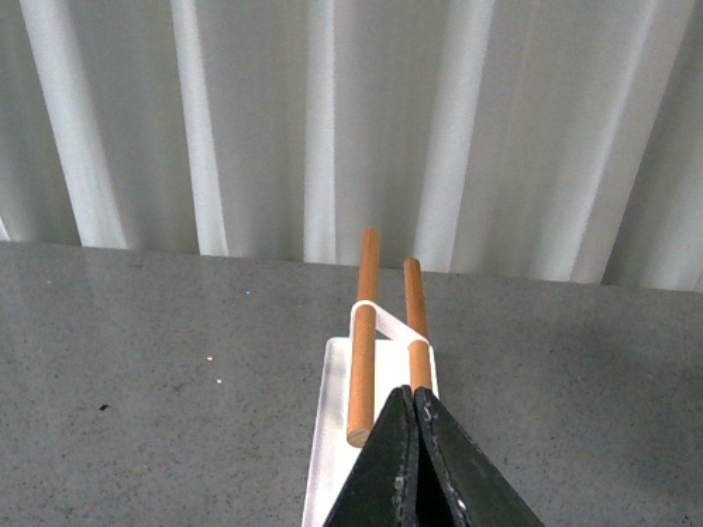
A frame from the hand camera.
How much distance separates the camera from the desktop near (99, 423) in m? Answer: 0.467
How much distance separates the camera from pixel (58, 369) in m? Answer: 0.526
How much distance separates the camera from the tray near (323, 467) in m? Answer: 0.435
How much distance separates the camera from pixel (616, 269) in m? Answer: 0.743
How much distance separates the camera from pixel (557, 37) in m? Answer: 0.585
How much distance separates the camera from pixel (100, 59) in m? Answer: 0.623
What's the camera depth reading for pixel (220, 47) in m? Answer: 0.593
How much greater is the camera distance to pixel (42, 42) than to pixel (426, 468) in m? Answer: 0.521
